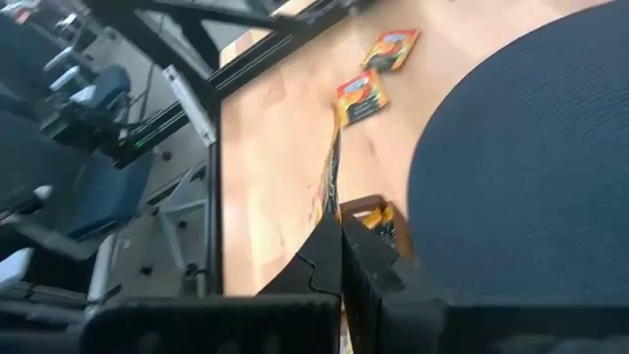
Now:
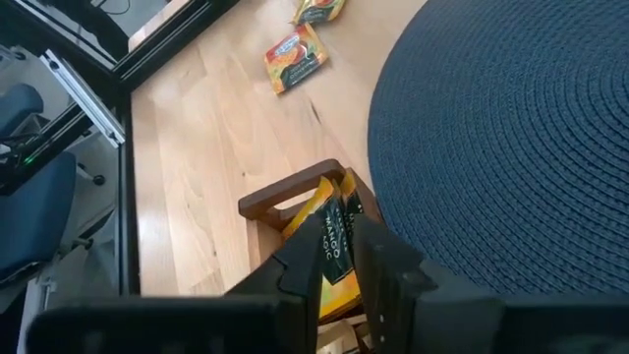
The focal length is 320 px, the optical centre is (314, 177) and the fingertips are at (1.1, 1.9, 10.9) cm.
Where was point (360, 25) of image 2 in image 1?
[418, 77]
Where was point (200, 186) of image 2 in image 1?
[274, 190]
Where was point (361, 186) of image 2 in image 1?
[396, 215]
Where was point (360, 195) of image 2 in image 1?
[394, 222]
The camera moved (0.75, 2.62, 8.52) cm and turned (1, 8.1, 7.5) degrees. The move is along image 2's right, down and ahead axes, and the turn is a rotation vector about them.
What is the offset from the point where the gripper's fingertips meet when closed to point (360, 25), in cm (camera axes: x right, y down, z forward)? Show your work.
Match in image 1: (418, 77)
Lens distortion: small
Without the rotation = (418, 77) rotated by (-1, -8.1, -7.5) degrees = (357, 77)
Parallax in y = 77 − 25 = 52 px
Pixels from centre = 77 − 177 = -100 px
Depth = (focal length × move down − pixels from centre × move ahead) / parallax = (320 × 2.62 − (-100) × 8.52) / 52 = (838.4 − (-852)) / 52 = 1690.4 / 52 = 32.5 cm
Right of the camera ≈ 4.7 cm
Down from the camera ≈ -15.6 cm
Offset = (right, down, depth) − fingertips = (4.7, -15.6, 32.5) − (1.1, 1.9, 10.9) = (3.6, -17.5, 21.6) cm
If I closed now, would that point be between the fingertips? no
